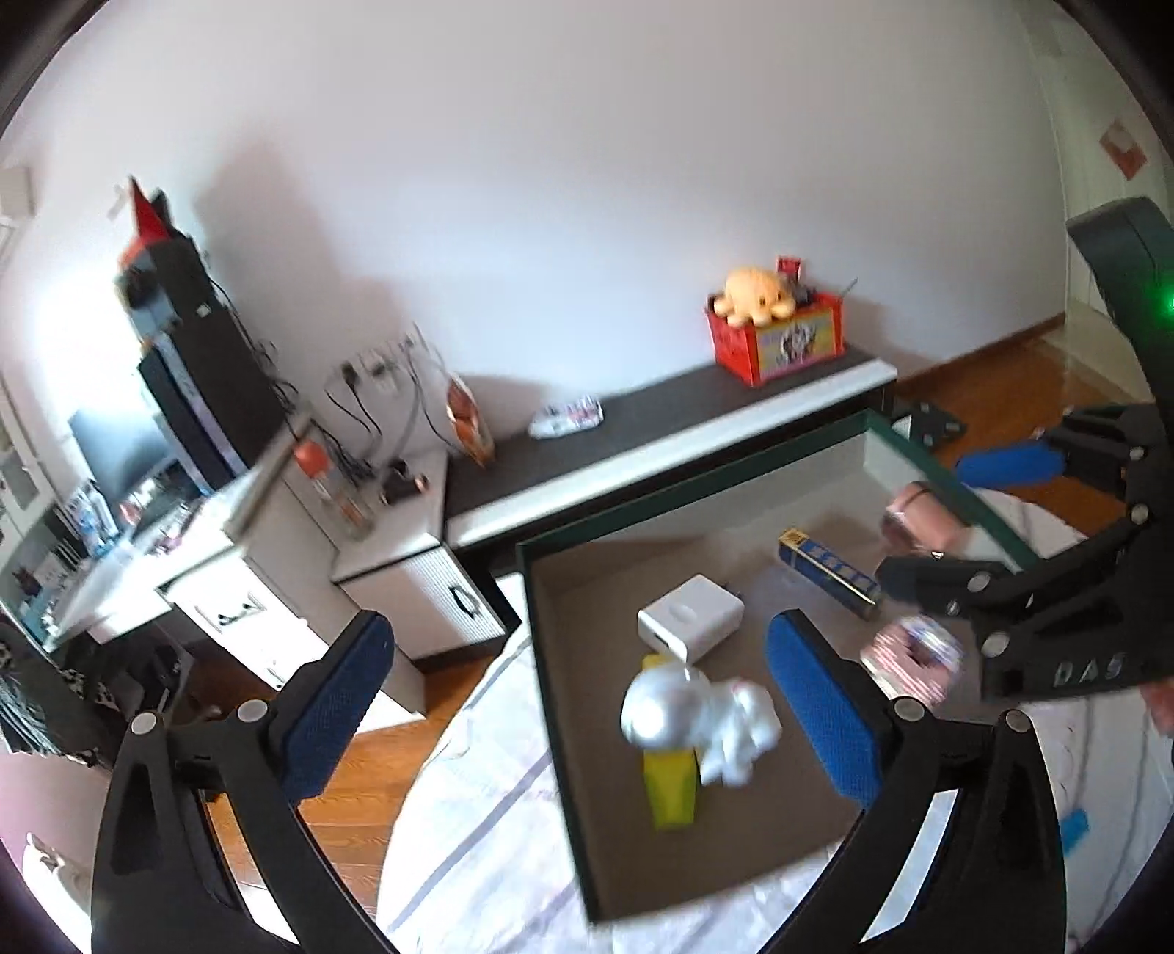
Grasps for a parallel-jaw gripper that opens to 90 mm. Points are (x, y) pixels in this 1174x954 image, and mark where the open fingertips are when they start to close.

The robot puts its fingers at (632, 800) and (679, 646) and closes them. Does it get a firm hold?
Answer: Yes

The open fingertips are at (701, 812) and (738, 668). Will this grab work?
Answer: Yes

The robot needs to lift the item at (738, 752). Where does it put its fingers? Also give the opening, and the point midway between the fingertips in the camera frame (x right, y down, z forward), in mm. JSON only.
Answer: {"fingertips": [[674, 658], [756, 801]], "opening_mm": 90, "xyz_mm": [64, 115, 185]}

